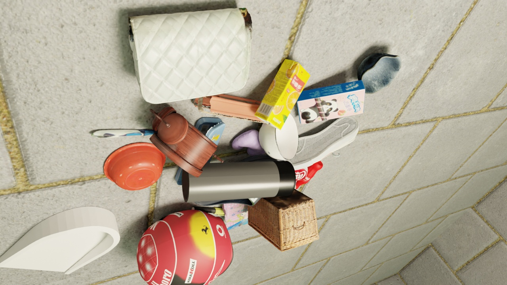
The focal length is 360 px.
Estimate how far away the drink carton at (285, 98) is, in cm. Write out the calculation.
Opposite edges: (300, 63), (267, 123)
True span parallel to the image plane: about 14.1 cm
Span in the image = sqrt((300 - 267)^2 + (123 - 63)^2) = 68 px
Distance from the camera = focal length * true span / span in the image = 360 * 14.1 / 68 = 74.6 cm
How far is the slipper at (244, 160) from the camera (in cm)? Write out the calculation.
Opposite edges: (195, 204), (276, 160)
True span parallel to the image plane: about 22.9 cm
Span in the image = sqrt((276 - 195)^2 + (204 - 160)^2) = 92 px
Distance from the camera = focal length * true span / span in the image = 360 * 22.9 / 92 = 89.6 cm
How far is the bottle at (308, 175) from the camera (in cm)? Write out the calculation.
Opposite edges: (296, 180), (322, 163)
True span parallel to the image plane: about 9.6 cm
Span in the image = sqrt((322 - 296)^2 + (180 - 163)^2) = 31 px
Distance from the camera = focal length * true span / span in the image = 360 * 9.6 / 31 = 111.5 cm
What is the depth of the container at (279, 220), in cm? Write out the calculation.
Opposite edges: (248, 220), (316, 220)
True span parallel to the image plane: about 18.1 cm
Span in the image = 316 - 248 = 68 px
Distance from the camera = focal length * true span / span in the image = 360 * 18.1 / 68 = 95.8 cm
